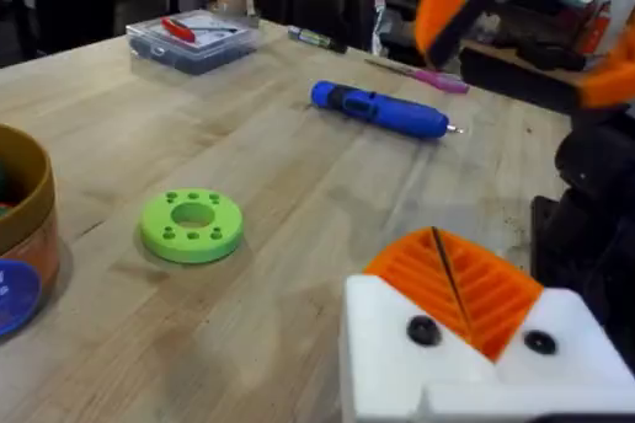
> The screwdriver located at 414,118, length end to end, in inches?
9.5 inches.
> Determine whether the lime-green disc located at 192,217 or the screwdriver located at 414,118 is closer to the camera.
The lime-green disc.
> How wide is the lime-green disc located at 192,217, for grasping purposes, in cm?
8.4 centimetres.
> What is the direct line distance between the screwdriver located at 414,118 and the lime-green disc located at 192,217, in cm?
36.4 centimetres.
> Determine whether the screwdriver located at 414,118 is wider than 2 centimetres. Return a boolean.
True
